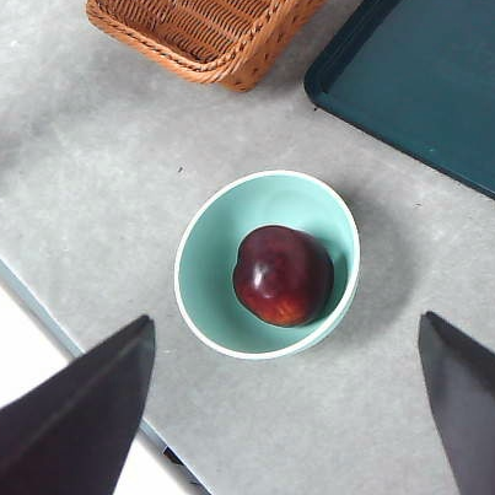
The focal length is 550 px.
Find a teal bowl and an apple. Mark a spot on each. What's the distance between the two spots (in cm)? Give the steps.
Teal bowl: pixel (292, 199), depth ≈ 36.8 cm
Apple: pixel (281, 276), depth ≈ 32.4 cm
Gap in the image plane ≈ 4.6 cm
Depth gap = 36.8 - 32.4 = 4.4 cm
Straight-line distance = sqrt(gap in the image plane^2 + depth gap^2) = sqrt(4.6^2 + 4.4^2) = 6.4 cm
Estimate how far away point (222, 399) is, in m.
0.363
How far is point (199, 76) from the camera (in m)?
0.411
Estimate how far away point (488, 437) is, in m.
0.088
